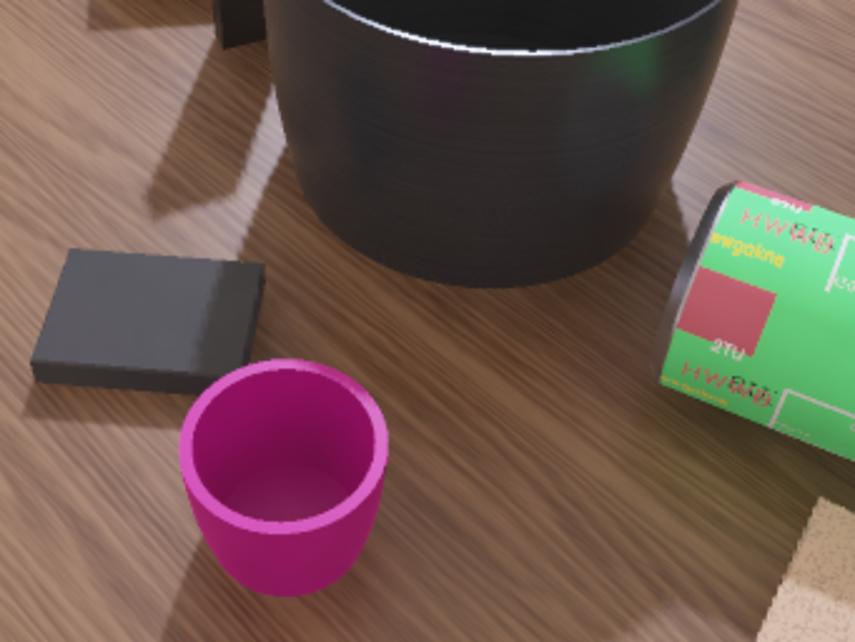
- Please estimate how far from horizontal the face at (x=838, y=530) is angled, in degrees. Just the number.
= 0
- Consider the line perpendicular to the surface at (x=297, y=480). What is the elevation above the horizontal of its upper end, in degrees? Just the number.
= 90
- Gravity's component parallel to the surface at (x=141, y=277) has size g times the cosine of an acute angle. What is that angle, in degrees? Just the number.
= 90
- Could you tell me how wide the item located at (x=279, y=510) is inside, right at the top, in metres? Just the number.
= 0.048
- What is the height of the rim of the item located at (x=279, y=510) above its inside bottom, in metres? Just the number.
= 0.040
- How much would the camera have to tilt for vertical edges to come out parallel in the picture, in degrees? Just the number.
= 50
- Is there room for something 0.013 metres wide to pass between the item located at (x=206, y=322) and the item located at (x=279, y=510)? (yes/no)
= Yes
